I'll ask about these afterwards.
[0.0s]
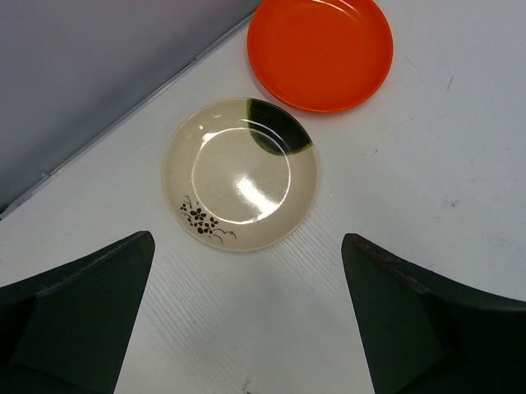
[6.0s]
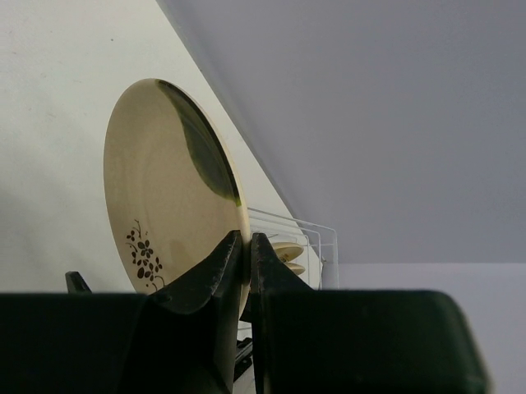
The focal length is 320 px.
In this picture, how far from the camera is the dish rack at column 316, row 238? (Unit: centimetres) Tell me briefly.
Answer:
Somewhere near 91.7 cm.
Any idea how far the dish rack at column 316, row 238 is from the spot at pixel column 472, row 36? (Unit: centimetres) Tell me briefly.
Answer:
Best guess: 59.8 cm.
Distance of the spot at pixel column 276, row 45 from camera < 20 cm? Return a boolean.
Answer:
False
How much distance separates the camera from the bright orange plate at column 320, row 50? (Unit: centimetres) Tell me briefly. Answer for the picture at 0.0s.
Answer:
33.9 cm.
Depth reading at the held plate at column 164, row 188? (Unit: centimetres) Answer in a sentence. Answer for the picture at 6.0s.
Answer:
It's about 19.2 cm away.
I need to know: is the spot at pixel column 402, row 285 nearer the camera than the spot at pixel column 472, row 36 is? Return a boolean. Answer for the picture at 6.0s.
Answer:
False
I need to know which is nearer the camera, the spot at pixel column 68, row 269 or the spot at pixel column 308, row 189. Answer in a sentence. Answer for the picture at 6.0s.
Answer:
The spot at pixel column 68, row 269 sits closer.
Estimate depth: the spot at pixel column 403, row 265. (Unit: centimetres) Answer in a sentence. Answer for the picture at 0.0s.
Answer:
The depth is 10.0 cm.
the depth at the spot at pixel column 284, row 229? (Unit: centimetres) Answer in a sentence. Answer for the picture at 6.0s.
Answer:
It's 78.1 cm away.
